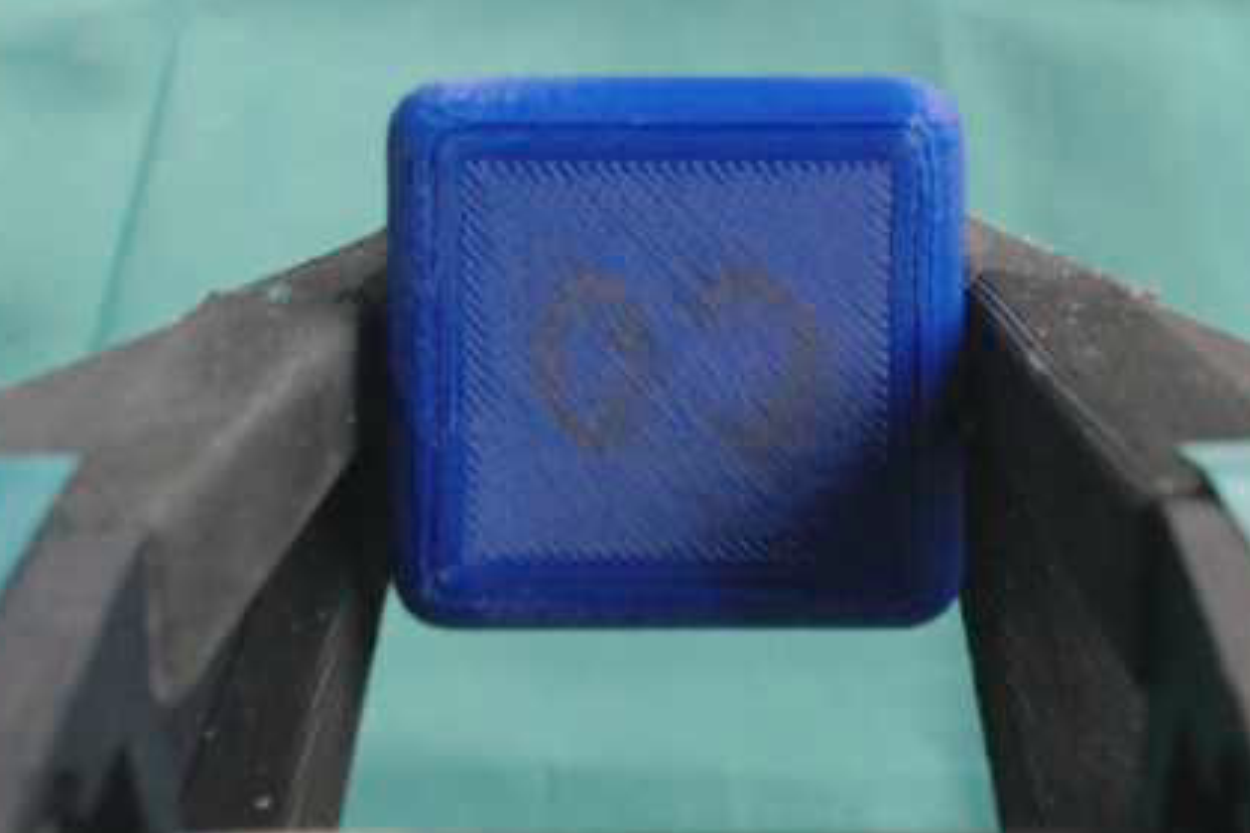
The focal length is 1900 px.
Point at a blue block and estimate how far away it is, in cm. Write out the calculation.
Position in the image: (677, 296)
Opposite edges: (394, 352), (953, 352)
Apparent size = 953 − 394 = 559 px
True size ≈ 4.3 cm
Distance = focal length × true size / apparent size = 1900 × 4.3 / 559 = 14.6 cm
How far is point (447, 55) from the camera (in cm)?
58.9
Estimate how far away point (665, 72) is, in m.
0.587
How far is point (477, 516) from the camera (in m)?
0.148
